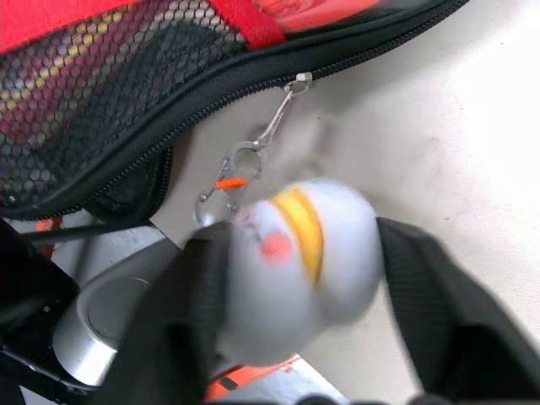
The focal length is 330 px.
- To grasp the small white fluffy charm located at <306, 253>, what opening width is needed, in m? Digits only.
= 0.040
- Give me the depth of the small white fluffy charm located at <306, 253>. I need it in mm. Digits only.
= 85
